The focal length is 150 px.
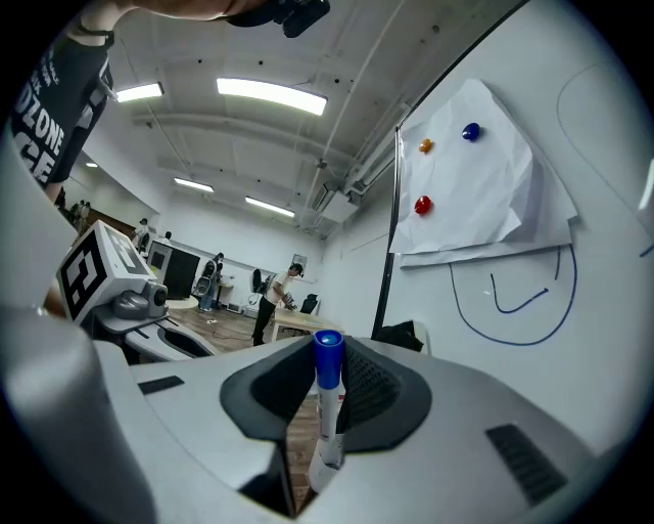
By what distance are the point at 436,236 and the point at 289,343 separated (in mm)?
200

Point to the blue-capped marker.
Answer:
(327, 404)

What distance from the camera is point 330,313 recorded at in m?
3.007

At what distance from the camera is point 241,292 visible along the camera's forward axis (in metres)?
3.908

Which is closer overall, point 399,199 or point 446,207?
point 446,207

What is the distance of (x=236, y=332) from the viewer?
8.993 feet

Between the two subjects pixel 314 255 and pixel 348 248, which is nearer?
pixel 348 248

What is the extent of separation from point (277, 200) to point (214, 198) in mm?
2161

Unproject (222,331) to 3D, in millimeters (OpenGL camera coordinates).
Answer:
(-2123, -1401, -2535)

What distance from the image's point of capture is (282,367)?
64 mm

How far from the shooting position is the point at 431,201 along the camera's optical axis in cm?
19.5

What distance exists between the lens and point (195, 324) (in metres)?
2.286

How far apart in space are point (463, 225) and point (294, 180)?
3700mm

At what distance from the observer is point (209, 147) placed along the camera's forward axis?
2.491 meters

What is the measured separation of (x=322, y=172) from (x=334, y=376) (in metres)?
3.154

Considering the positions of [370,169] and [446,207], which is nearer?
[446,207]

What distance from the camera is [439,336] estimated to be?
133mm

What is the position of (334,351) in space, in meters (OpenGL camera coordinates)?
(0.003, -0.062, -0.095)
